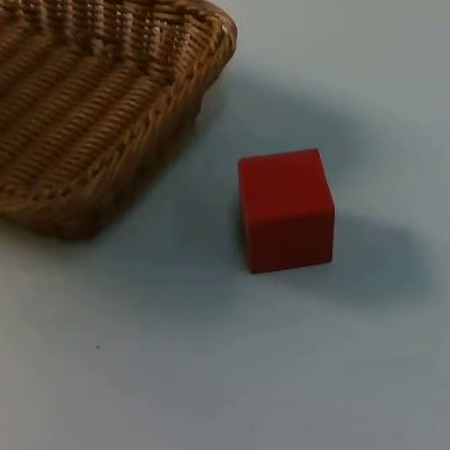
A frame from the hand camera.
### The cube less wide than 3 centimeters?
no

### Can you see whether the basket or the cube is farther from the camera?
basket

